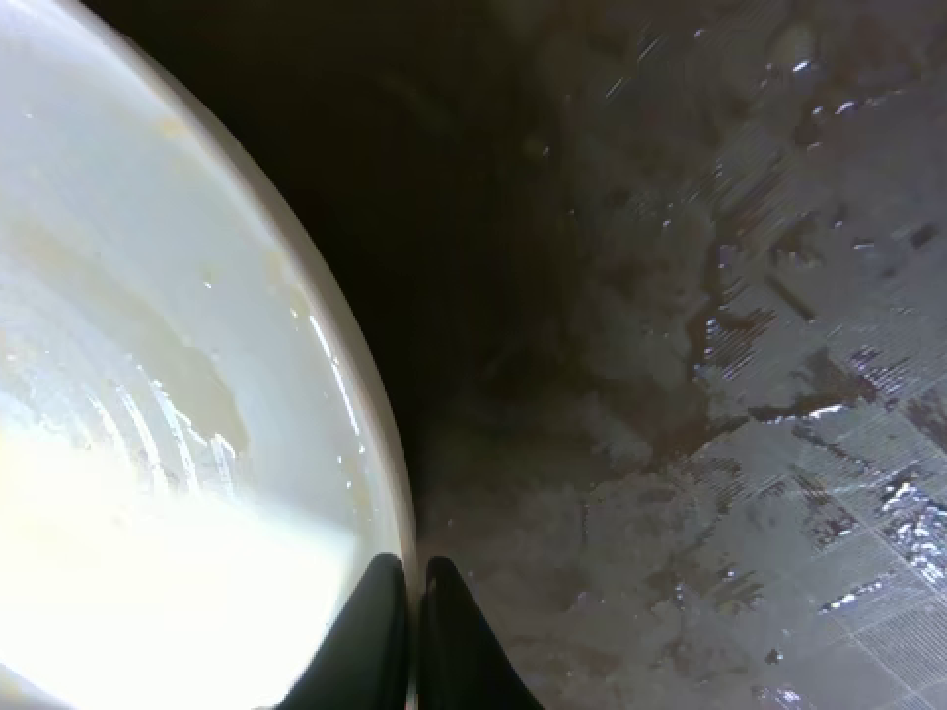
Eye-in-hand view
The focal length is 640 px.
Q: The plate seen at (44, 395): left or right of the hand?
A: left
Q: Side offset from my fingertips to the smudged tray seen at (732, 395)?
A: right 4.3 centimeters
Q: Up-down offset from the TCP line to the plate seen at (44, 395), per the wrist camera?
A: up 1.3 centimeters
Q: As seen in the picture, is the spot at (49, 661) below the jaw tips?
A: yes
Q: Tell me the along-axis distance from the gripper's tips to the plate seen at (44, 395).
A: approx. 3.4 centimeters
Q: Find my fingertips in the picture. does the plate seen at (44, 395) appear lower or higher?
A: higher
